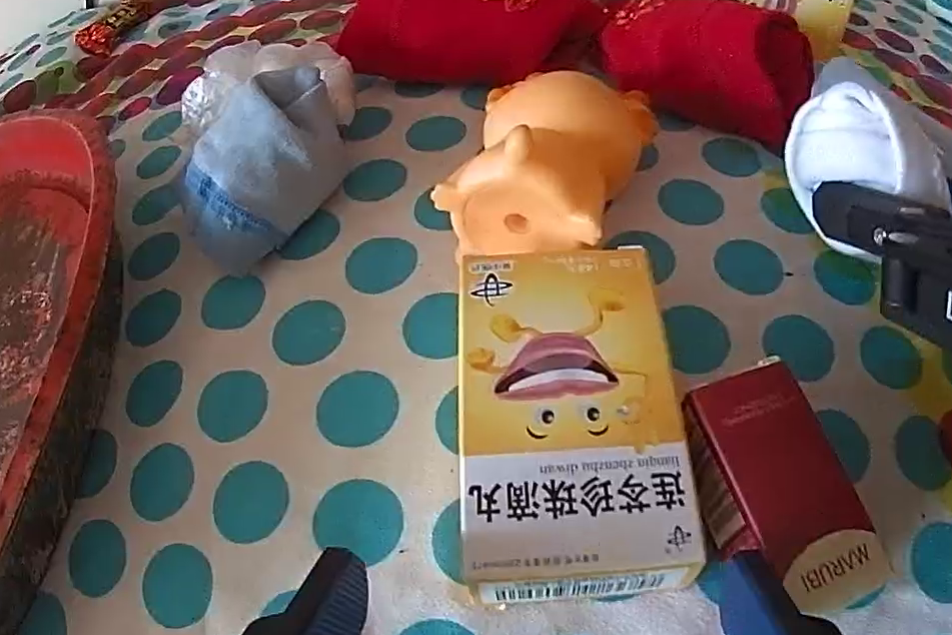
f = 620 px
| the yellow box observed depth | 0.134 m |
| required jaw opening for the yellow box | 0.049 m |
